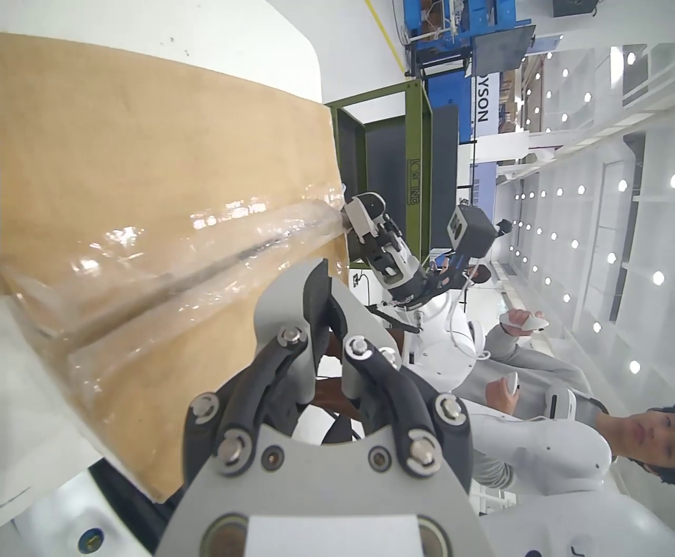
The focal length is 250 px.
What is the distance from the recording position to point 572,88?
4.61 metres

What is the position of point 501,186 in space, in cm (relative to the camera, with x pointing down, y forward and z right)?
(-239.5, 617.8, 438.1)

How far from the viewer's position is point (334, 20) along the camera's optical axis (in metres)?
1.90

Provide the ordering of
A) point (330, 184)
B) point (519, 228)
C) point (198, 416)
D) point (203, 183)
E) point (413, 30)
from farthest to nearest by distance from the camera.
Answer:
1. point (519, 228)
2. point (413, 30)
3. point (330, 184)
4. point (203, 183)
5. point (198, 416)

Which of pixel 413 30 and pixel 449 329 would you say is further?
pixel 413 30

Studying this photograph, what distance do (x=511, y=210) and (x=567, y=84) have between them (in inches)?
111.12

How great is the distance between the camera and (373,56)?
2741mm

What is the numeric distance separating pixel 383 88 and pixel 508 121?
6560 mm

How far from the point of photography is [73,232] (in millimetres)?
100

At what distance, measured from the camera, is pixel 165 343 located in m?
0.14

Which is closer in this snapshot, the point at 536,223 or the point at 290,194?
the point at 290,194

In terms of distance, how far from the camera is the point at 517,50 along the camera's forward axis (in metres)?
3.86

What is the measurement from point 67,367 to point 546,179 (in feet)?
27.56

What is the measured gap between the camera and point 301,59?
50.6 centimetres

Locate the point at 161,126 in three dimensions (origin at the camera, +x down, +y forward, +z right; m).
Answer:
(-0.085, 0.131, -0.091)

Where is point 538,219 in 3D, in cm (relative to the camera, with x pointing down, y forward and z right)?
(-162.1, 626.4, 544.7)

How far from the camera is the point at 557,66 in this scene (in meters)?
4.73

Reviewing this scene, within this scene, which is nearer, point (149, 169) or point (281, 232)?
point (149, 169)

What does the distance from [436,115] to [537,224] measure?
703.7 centimetres

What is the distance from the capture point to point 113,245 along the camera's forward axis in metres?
0.11

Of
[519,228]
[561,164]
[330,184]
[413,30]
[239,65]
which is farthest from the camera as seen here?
[519,228]

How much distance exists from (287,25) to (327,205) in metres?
0.45

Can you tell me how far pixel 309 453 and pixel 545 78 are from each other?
8.20 metres
